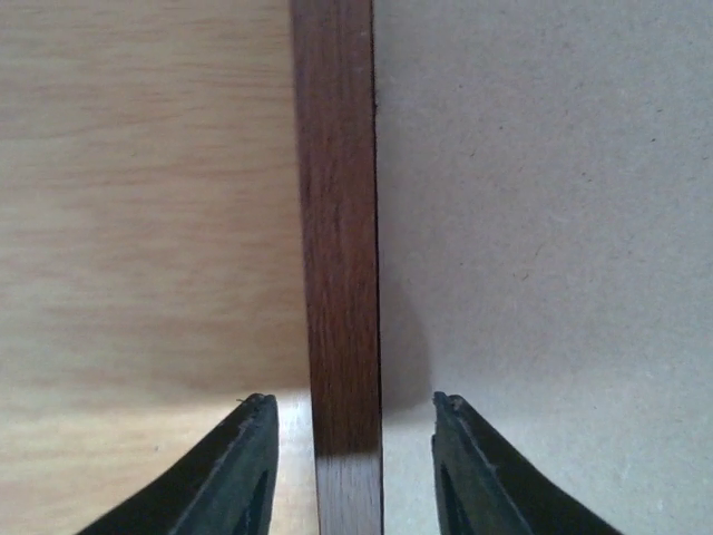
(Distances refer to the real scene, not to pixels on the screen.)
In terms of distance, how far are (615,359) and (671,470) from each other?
0.04 meters

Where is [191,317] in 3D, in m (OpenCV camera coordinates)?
(-0.039, 0.013, 0.105)

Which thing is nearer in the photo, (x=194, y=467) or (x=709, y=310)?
(x=194, y=467)

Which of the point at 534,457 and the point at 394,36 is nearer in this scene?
the point at 394,36

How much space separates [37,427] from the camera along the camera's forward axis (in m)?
0.11

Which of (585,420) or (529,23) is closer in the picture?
(529,23)

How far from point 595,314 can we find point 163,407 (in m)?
0.11

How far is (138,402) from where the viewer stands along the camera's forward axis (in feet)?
0.36

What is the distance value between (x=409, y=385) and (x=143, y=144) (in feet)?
0.28

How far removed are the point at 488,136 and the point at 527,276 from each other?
0.113ft

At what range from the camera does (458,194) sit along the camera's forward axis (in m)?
0.10

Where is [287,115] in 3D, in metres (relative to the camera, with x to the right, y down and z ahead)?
(-0.014, -0.033, 0.097)

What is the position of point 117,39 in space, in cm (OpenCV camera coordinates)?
(-5.0, -4.7, 9.1)

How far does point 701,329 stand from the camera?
11.3cm

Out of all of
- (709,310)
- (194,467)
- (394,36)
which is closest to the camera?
(194,467)

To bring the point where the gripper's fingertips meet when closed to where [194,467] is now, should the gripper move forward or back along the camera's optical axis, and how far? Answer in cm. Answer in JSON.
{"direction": "back", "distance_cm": 3.2}

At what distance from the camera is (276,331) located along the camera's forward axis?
108 mm

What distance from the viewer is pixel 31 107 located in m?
0.09

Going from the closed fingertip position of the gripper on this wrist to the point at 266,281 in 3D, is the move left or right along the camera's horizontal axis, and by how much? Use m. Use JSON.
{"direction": "left", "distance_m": 0.021}

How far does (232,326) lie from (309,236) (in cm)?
3.2

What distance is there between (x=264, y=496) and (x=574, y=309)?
83 millimetres

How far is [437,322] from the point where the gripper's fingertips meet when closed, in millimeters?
30

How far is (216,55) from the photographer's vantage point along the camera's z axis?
93mm

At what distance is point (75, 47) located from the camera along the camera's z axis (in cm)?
9.1

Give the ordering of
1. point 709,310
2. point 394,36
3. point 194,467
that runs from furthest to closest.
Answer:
point 709,310
point 394,36
point 194,467

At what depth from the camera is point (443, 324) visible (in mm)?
106

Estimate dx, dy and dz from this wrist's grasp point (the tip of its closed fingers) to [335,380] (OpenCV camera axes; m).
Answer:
(-0.004, -0.008, 0.003)
